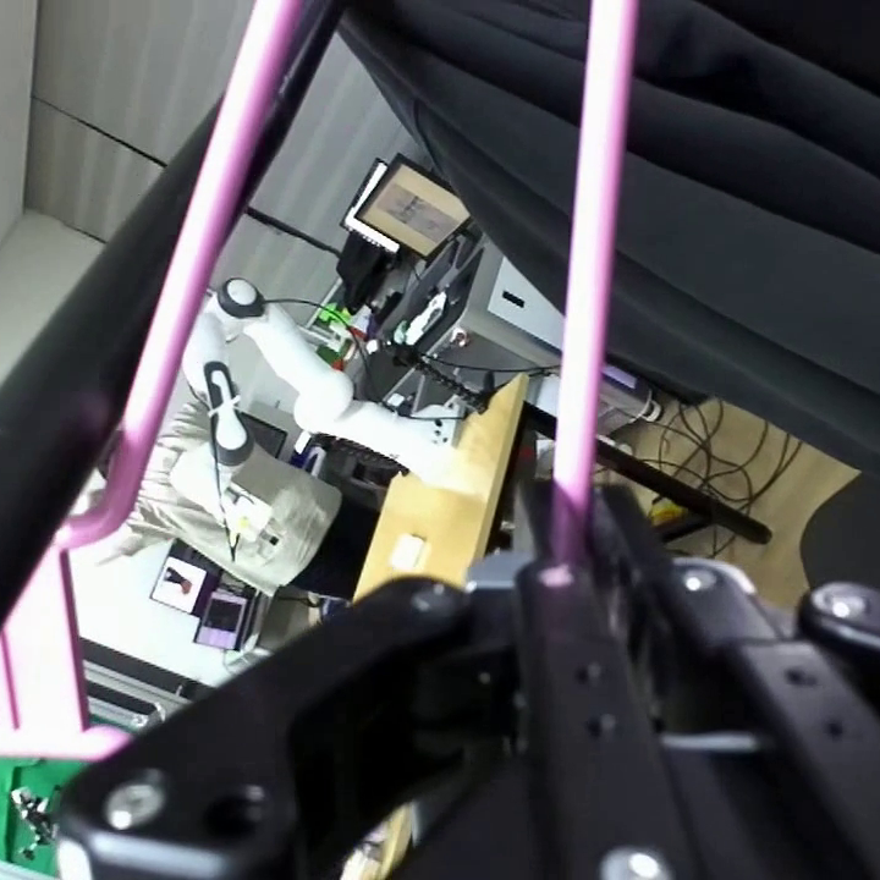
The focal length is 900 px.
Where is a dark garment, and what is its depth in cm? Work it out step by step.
Location: (328, 578)
Endpoints: (319, 595), (361, 503)
Apparent size = sqrt((361 - 319)^2 + (595 - 503)^2) = 101 px
Physical size: about 31.4 cm
Distance = focal length * physical size / apparent size = 900 * 31.4 / 101 = 279.8 cm
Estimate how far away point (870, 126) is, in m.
0.488
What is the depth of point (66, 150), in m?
4.758
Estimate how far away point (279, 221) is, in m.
4.819
